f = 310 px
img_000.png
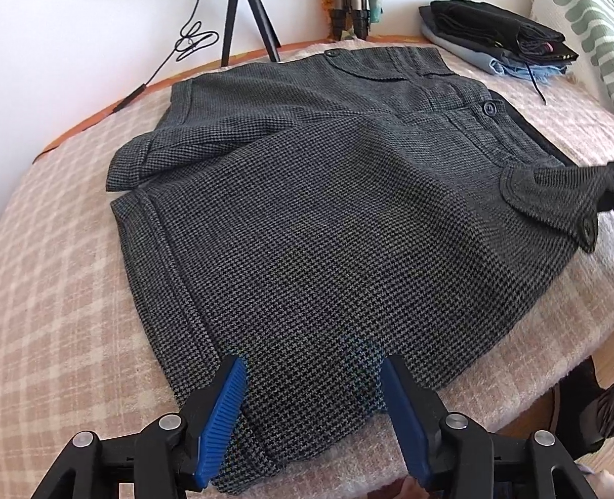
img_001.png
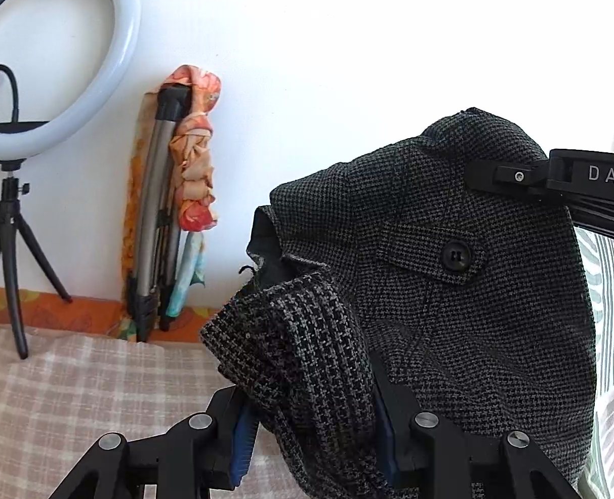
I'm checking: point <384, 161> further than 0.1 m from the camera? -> yes
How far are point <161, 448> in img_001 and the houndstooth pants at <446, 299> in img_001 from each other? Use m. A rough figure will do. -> About 0.15 m, straight-line.
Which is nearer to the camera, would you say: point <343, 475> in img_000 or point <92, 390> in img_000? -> Point <343, 475> in img_000 is in front.
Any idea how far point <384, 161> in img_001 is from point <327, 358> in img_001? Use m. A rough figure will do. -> They're about 0.14 m apart.
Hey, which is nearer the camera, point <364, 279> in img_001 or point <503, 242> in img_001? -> Point <503, 242> in img_001 is closer.
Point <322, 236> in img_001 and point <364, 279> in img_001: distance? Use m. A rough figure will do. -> That's roughly 0.04 m.
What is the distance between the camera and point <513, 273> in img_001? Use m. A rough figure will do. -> Approximately 0.14 m.
